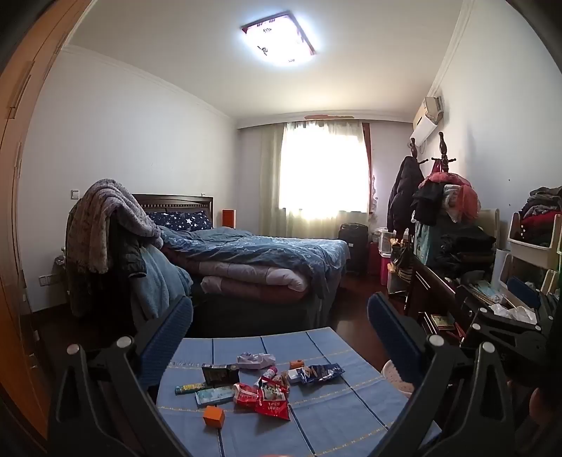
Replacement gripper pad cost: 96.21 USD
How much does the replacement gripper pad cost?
96.21 USD
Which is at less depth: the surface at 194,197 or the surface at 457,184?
surface at 457,184
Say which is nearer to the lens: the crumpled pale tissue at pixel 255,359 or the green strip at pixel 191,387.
green strip
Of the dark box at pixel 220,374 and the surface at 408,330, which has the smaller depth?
surface at 408,330
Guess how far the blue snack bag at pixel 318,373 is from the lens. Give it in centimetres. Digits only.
47.8
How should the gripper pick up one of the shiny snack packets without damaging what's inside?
Pinch its edge gently, without squeezing.
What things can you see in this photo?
A bed, a curtained window, a ceiling light, an air conditioner, piled clothes, a suitcase, small packets and black grippers.
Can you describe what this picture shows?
A bedroom seen from between black robot grippers, with small packets and boxes on a blue surface in front of an unmade bed.
